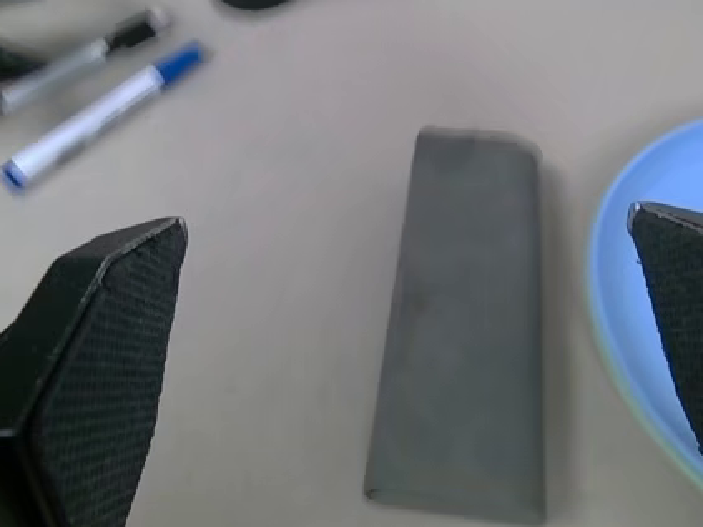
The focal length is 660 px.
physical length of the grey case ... 15 cm
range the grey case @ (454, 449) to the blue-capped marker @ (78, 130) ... 25 cm
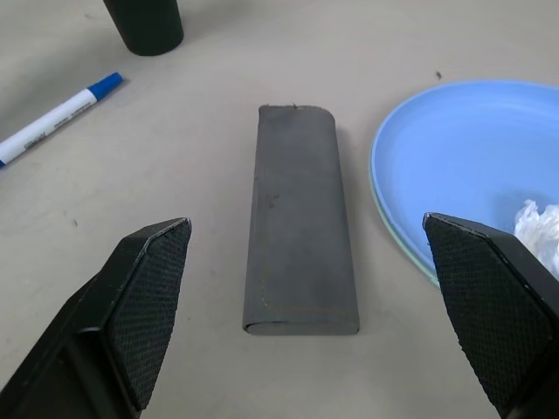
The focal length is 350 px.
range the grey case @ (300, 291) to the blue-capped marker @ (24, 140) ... 26 cm
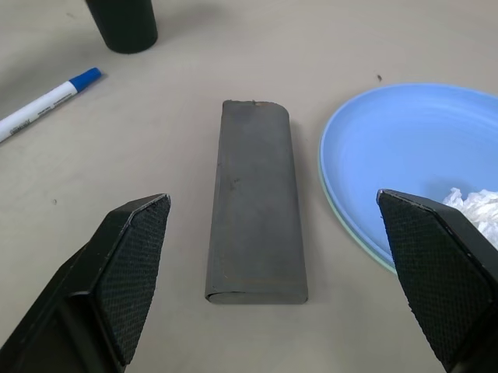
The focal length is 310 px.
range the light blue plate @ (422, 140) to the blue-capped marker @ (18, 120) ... 36 cm
